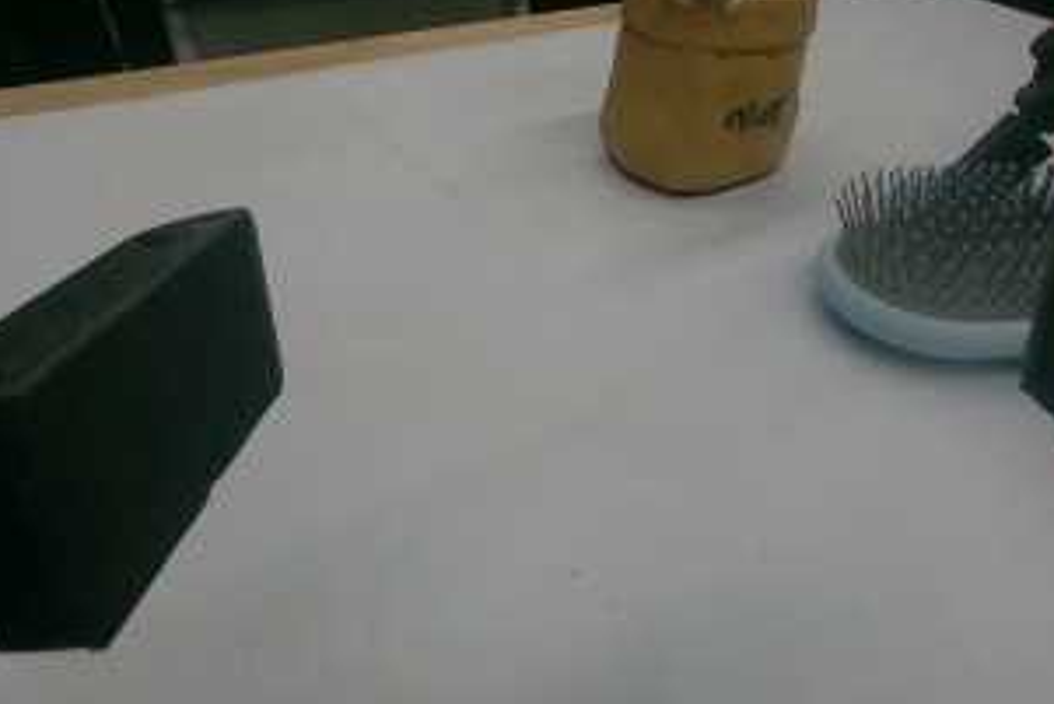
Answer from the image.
Q: Roughly how far is the pale blue hairbrush located at [940, 260] from the tan pouch-shaped cup located at [712, 75] in the actual scene?
A: 10.7 centimeters.
Q: The tan pouch-shaped cup width?
A: 7.5 centimeters.
Q: Of the two, the pale blue hairbrush and the tan pouch-shaped cup, which is closest to the camera?
A: The pale blue hairbrush.
